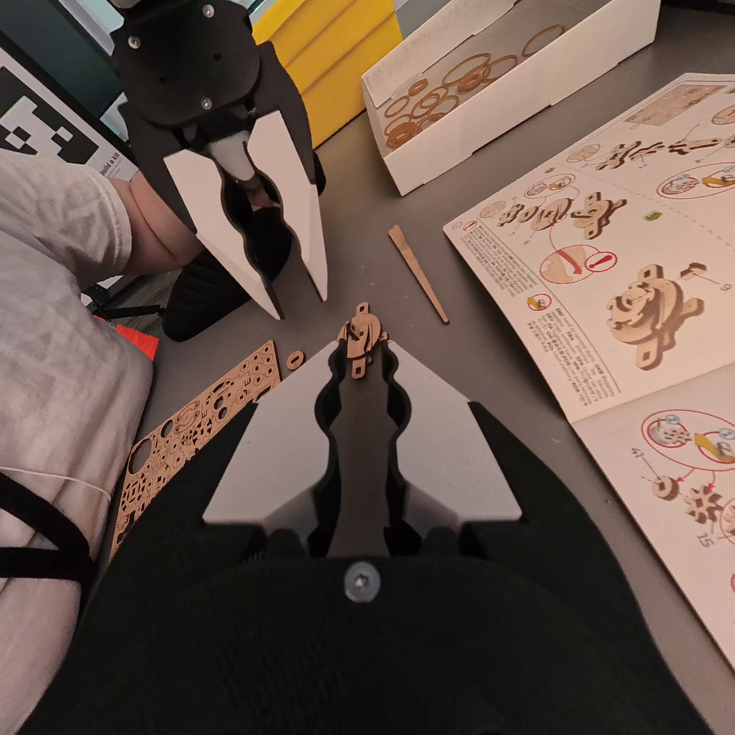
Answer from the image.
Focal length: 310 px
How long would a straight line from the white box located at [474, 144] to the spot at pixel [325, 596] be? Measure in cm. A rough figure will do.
27 centimeters
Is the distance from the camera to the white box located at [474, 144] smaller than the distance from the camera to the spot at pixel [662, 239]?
Nope
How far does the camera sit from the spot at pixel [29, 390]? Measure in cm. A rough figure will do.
22 centimeters
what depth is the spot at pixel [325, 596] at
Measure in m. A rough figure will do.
0.05 meters
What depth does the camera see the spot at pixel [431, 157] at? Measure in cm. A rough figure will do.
22 centimeters
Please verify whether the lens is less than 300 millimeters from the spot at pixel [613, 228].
Yep
